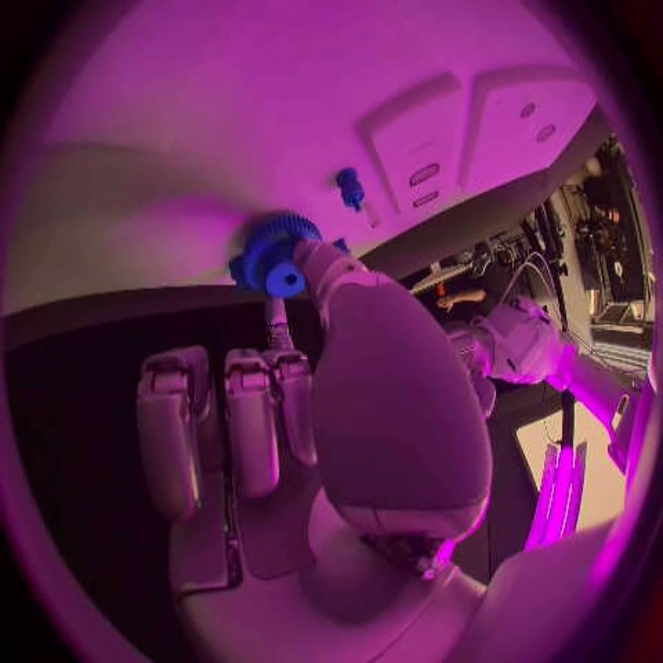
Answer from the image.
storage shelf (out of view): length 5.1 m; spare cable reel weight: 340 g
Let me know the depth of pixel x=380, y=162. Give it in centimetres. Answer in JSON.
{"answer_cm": 8.8}

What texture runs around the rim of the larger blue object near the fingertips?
Its rim is ridged with small, evenly spaced teeth.

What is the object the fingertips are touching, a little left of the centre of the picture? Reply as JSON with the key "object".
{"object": "blue gear"}

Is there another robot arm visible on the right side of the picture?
Yes, part of another robot arm can be seen on the right.

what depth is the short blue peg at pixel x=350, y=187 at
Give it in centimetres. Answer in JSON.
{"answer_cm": 9.7}

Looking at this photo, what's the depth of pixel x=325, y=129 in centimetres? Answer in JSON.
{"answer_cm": 6.5}

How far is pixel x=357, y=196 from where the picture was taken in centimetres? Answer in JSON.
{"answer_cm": 9.9}

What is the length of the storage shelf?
5.1 m

